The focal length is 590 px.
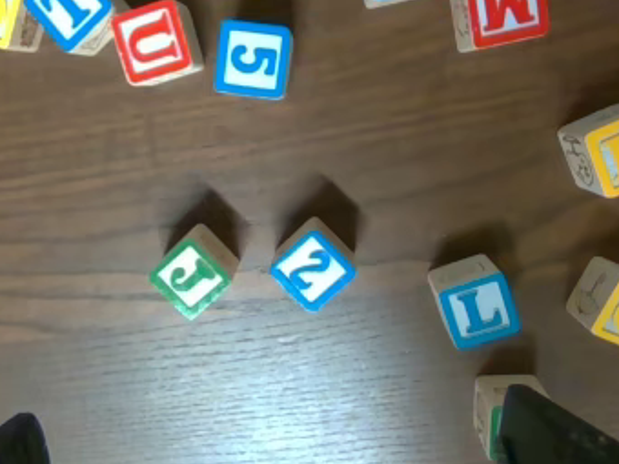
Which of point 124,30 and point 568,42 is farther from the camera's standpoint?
point 568,42

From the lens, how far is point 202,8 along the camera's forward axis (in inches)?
10.78

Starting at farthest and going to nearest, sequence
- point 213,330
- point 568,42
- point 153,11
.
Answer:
point 213,330 → point 568,42 → point 153,11

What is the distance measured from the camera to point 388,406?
0.322 m

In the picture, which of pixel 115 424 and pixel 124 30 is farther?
pixel 115 424

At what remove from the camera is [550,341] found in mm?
311

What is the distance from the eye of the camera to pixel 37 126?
0.288 metres

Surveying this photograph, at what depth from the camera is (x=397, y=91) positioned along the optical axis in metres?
0.282

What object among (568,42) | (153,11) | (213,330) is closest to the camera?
(153,11)

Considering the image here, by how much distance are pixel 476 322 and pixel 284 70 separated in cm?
14.2

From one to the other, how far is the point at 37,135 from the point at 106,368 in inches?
5.18

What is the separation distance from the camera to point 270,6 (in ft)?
0.898

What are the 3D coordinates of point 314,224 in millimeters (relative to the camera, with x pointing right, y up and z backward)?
(1, 3, -281)

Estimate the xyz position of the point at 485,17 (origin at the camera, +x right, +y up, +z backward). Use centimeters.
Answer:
(7.0, 8.7, -24.5)

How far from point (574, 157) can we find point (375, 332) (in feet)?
0.411

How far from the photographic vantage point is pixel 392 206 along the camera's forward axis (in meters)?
0.296

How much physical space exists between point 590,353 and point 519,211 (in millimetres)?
84

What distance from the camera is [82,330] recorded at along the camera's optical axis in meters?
0.314

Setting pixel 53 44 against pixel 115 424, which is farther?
pixel 115 424

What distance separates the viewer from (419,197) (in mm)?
294

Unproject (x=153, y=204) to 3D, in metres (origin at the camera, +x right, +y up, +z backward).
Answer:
(-0.080, 0.014, -0.297)

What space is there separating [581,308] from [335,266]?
120mm

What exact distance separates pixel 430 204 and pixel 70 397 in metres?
0.224
